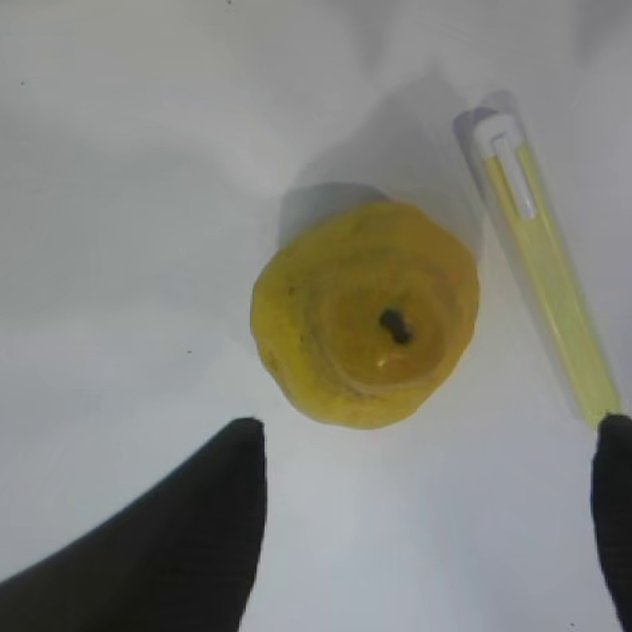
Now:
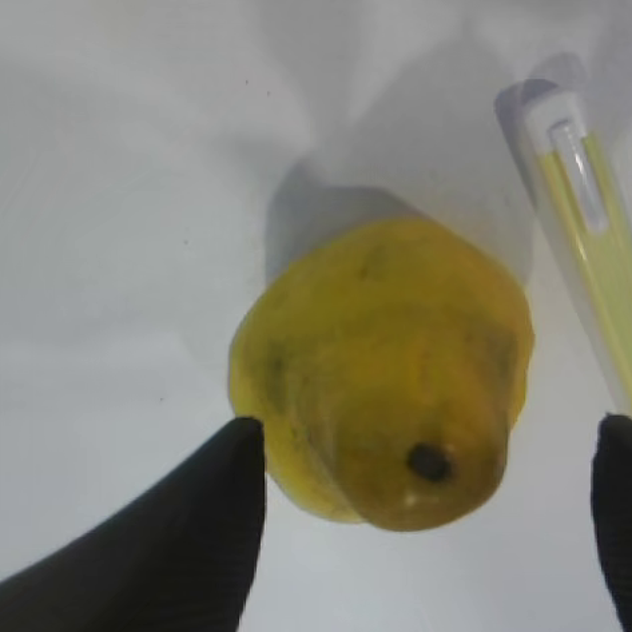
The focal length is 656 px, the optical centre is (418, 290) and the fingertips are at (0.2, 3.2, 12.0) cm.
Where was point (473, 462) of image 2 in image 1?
[426, 335]
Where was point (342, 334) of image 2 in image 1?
[338, 265]
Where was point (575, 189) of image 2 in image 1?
[510, 183]
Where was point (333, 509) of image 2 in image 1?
[328, 397]
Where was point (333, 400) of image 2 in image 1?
[331, 299]
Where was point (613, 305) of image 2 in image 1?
[543, 275]
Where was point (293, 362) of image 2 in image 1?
[302, 287]
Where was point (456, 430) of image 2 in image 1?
[414, 310]
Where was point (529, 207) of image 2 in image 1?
[481, 204]
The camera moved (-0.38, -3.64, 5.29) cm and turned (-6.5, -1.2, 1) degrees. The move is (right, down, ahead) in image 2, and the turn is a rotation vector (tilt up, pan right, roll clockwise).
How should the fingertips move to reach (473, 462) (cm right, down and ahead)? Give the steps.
In image 1: (426, 335)
Lens distortion: small
Without the rotation = (426, 335) rotated by (6.5, 1.2, -1) degrees = (440, 260)
Shift in y = 260 - 462 = -202 px
Pixels from centre = 260 - 290 = -30 px
Depth = (focal length * move down - pixels from centre * move ahead) / shift = (656 * (-3.64) - (-30) * 5.29) / (-202) = (-2387.84 - (-158.7)) / (-202) = -2229.14 / (-202) = 11.0 cm
Right of the camera = (x - centre x) * depth / focal length = (473 - 418) * 11.0 / 656 = 0.9 cm
Down from the camera = (y - centre y) * depth / focal length = (462 - 290) * 11.0 / 656 = 2.9 cm
From the fingertips = (right, down, depth) - fingertips = (0.9, 2.9, 11.0) - (0.2, 3.2, 12.0) = (0.7, -0.3, -1.0) cm
If I closed now, would that point be between the fingertips? yes
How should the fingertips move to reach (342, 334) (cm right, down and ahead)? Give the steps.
In image 1: (338, 265)
Lens distortion: small
Without the rotation = (338, 265) rotated by (6.5, 1.2, -1) degrees = (350, 191)
Shift in y = 191 - 334 = -143 px
Pixels from centre = 191 - 290 = -99 px
Depth = (focal length * move down - pixels from centre * move ahead) / shift = (656 * (-3.64) - (-99) * 5.29) / (-143) = (-2387.84 - (-523.71)) / (-143) = -1864.13 / (-143) = 13.0 cm
Right of the camera = (x - centre x) * depth / focal length = (342 - 418) * 13.0 / 656 = -1.5 cm
Down from the camera = (y - centre y) * depth / focal length = (334 - 290) * 13.0 / 656 = 0.9 cm
From the fingertips = (right, down, depth) - fingertips = (-1.5, 0.9, 13.0) - (0.2, 3.2, 12.0) = (-1.7, -2.3, 1.0) cm
If I closed now, would that point be between the fingertips? no
